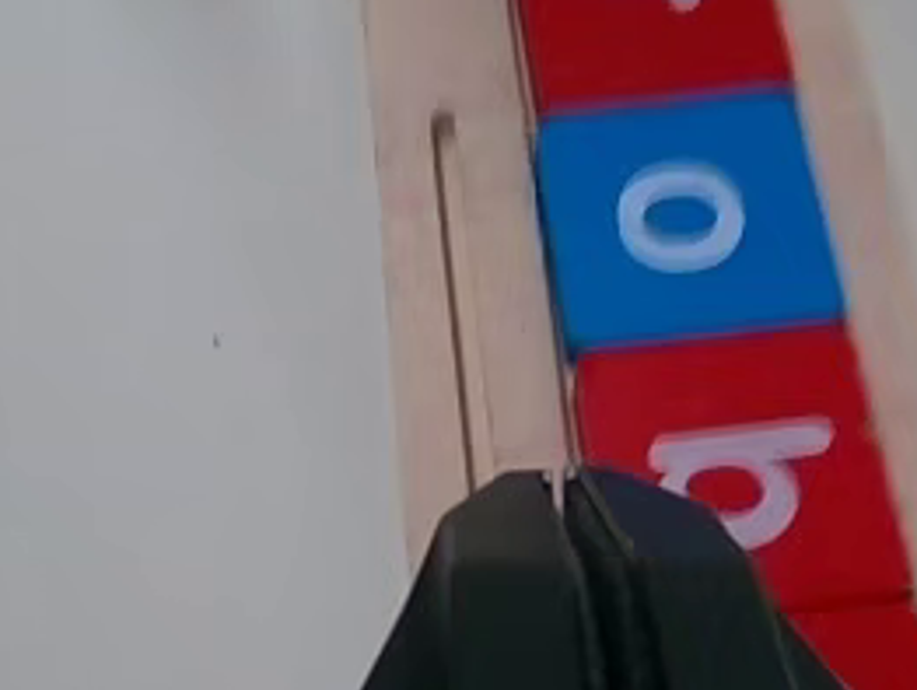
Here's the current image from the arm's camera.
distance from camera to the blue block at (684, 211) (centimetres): 14.8
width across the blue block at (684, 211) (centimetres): 2.9
